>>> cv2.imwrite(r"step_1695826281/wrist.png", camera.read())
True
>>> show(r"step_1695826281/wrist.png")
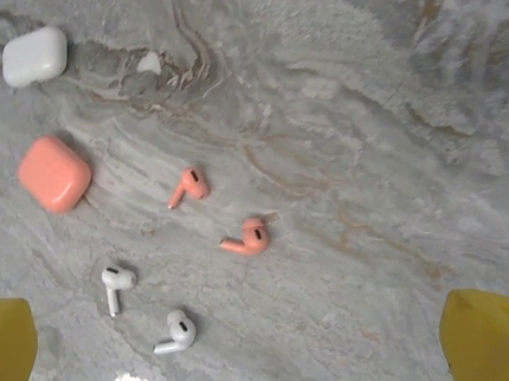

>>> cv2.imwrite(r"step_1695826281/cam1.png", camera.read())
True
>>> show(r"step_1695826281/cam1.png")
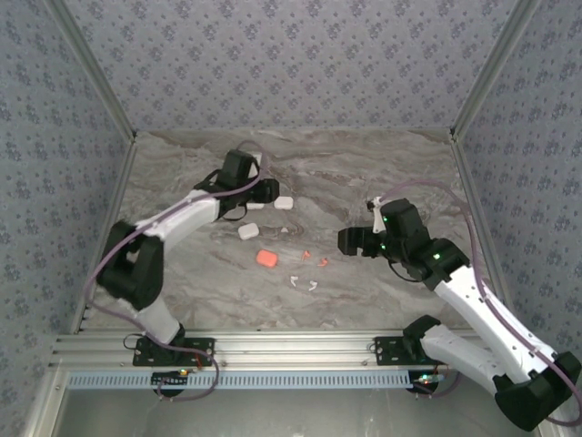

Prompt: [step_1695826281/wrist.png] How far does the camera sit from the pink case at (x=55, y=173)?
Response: 13.2 inches.

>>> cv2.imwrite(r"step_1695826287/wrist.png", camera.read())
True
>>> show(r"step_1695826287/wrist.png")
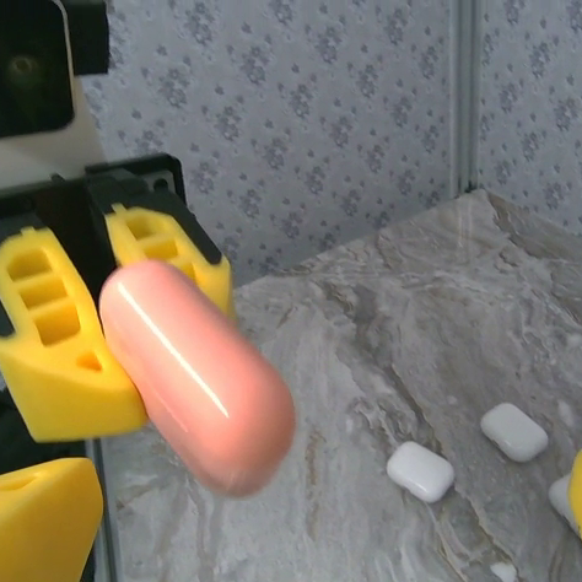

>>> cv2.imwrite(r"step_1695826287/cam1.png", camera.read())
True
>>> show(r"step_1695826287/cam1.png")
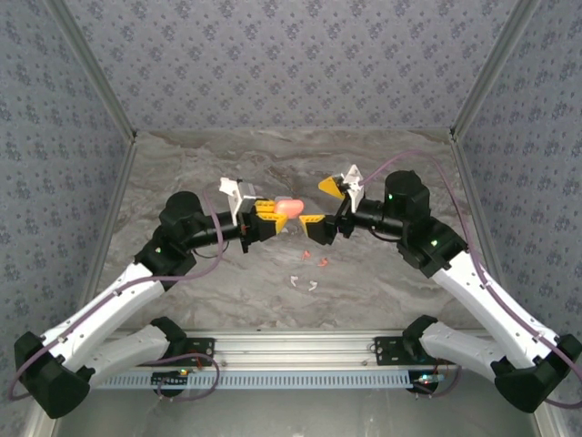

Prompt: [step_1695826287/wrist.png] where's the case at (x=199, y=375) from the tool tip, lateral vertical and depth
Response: Left 1.1 inches, up 0.6 inches and forward 0.5 inches.

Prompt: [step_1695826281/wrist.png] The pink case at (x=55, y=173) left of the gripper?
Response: Yes.

